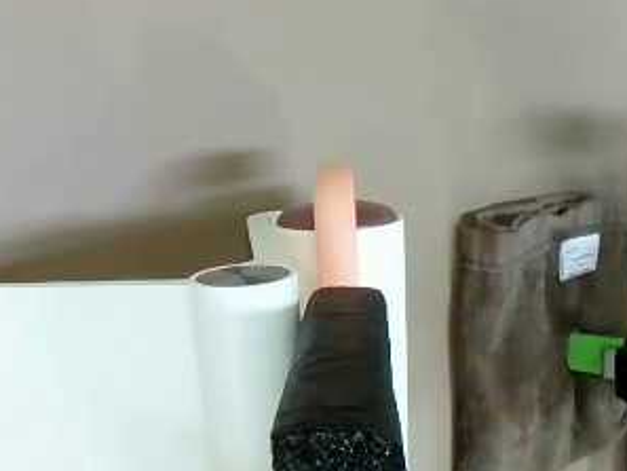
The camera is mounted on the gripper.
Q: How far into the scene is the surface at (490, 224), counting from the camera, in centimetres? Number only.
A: 35.3
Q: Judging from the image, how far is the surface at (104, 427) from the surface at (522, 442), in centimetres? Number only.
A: 25.8
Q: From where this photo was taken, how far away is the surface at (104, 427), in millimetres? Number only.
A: 212
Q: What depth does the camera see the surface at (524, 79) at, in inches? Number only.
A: 15.2
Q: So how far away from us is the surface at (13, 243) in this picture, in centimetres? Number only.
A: 22.4
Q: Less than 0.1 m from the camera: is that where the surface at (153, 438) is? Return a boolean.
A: false
